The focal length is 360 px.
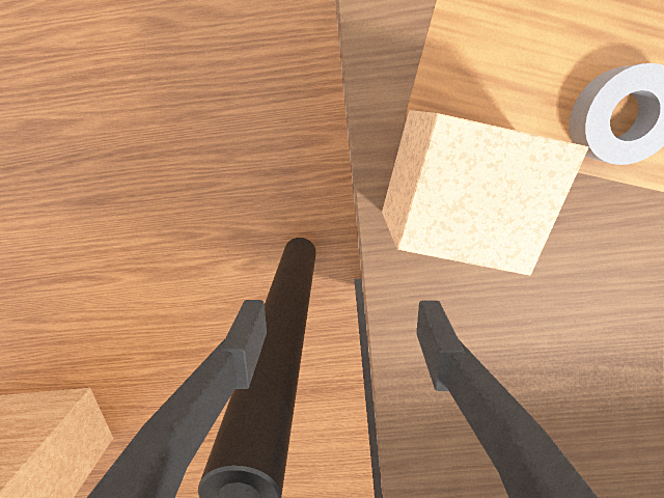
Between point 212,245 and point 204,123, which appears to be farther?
point 212,245

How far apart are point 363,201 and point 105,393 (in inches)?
52.64

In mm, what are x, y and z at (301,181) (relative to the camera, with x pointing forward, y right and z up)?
(951, -80, 177)

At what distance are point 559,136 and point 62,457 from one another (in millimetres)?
1443

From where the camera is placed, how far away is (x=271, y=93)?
874mm

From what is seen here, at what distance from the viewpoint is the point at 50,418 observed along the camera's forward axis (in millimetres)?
1103

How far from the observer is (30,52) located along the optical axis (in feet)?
2.782

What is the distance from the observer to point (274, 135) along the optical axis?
909 mm

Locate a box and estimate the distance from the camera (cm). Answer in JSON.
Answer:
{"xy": [477, 191], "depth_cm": 20.1}

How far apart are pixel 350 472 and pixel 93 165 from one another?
4.321 ft

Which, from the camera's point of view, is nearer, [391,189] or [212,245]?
[391,189]

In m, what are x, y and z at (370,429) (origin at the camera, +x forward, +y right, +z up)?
(0.569, 0.061, -0.281)

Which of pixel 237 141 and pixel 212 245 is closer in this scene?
pixel 237 141

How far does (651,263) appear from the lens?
0.303m

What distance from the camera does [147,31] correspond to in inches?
32.63

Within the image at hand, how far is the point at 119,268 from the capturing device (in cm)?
105.3

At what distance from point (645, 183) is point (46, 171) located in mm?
1204

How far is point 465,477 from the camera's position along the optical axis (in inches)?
15.83
